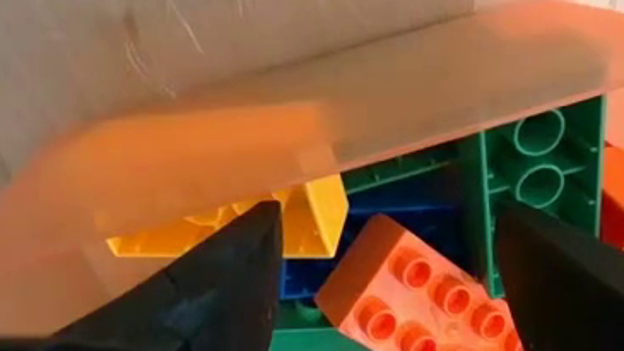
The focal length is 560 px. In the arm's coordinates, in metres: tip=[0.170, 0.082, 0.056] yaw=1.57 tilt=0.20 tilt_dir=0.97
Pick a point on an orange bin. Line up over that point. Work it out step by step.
Orange bin: pixel (358, 115)
Going straight down, the gripper lands at: (338, 103)
Error right in the image ≈ -0.004 m
Error up in the image ≈ 0.019 m, ignoring height (the point only appears below the landing spot because of the viewpoint)
Image right, in the arm's axes = (cos(yaw), sin(yaw)) = (cos(1.57), sin(1.57)) = (0.001, 1.000)
Image up, in the arm's axes = (-sin(yaw), cos(yaw)) = (-1.000, 0.001)
Move = error right · image right + error up · image up = -0.004 · (0.001, 1.000) + 0.019 · (-1.000, 0.001) = (-0.019, -0.004) m
Goal = tip + move = (0.170, 0.082) + (-0.019, -0.004) = (0.151, 0.078) m
Length of the move = √((-0.019)² + (-0.004)²) = 0.019 m
Already lined up (within 0.02 m)? 0.019 < 0.02, so yes
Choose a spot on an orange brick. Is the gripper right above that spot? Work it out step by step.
Orange brick: pixel (426, 309)
Going straight down, the gripper lands at: (338, 103)
Error right in the image ≈ 0.017 m
Error up in the image ≈ -0.042 m
Image right, in the arm's axes = (cos(yaw), sin(yaw)) = (cos(1.57), sin(1.57)) = (0.001, 1.000)
Image up, in the arm's axes = (-sin(yaw), cos(yaw)) = (-1.000, 0.001)
Move = error right · image right + error up · image up = 0.017 · (0.001, 1.000) + (-0.042) · (-1.000, 0.001) = (0.042, 0.017) m
Goal = tip + move = (0.170, 0.082) + (0.042, 0.017) = (0.212, 0.099) m
Length of the move = √(0.042² + 0.017²) = 0.045 m
Lined up (within 0.02 m)? 0.045 ≥ 0.02, so no
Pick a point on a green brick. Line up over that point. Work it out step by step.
Green brick: pixel (532, 184)
Going straight down, the gripper lands at: (338, 103)
Error right in the image ≈ 0.044 m
Error up in the image ≈ -0.008 m
Image right, in the arm's axes = (cos(yaw), sin(yaw)) = (cos(1.57), sin(1.57)) = (0.001, 1.000)
Image up, in the arm's axes = (-sin(yaw), cos(yaw)) = (-1.000, 0.001)
Move = error right · image right + error up · image up = 0.044 · (0.001, 1.000) + (-0.008) · (-1.000, 0.001) = (0.008, 0.044) m
Goal = tip + move = (0.170, 0.082) + (0.008, 0.044) = (0.178, 0.126) m
Length of the move = √(0.008² + 0.044²) = 0.045 m
Already lined up (within 0.02 m)? 0.045 ≥ 0.02, so no
